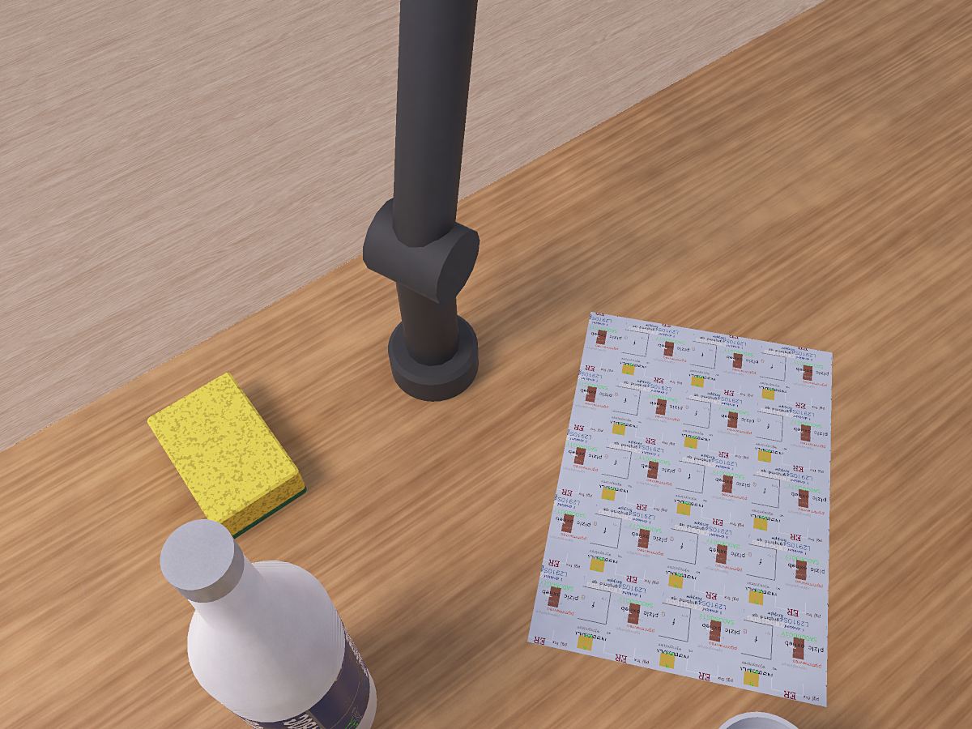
At what distance from the camera does the sponge located at (228, 455) appear (centimeters)? Just the number. -> 67.8
At what distance from the camera does the bottle located at (266, 636) appear (centimeters)? Just the number. -> 41.5
At what distance from the camera does point (624, 277) appear (centimeters)? Just the number. -> 81.1
At what distance from the camera does point (899, 191) appear (centimeters)? Just the number. -> 86.2
At what distance from the camera does point (186, 613) appear (centimeters)? Just the number. -> 65.2
At what distance from the camera does point (291, 369) appear (centimeters)? Just the number. -> 76.2
Which object has the greater depth, point (477, 143) or point (194, 332)? -> point (477, 143)
